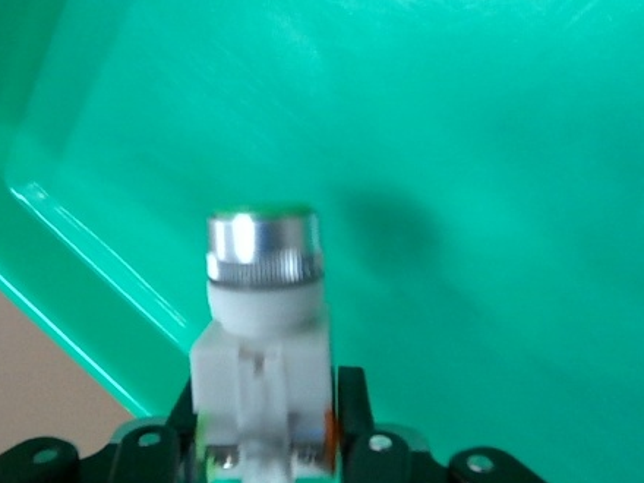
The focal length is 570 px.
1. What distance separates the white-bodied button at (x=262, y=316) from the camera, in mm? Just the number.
129
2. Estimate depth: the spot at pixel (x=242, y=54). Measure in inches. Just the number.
7.3
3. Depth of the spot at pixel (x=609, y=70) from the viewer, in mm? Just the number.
150
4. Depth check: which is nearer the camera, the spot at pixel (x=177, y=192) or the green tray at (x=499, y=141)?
green tray at (x=499, y=141)
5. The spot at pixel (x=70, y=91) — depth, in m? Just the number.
0.217
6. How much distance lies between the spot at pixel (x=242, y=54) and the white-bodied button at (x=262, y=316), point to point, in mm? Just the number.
98
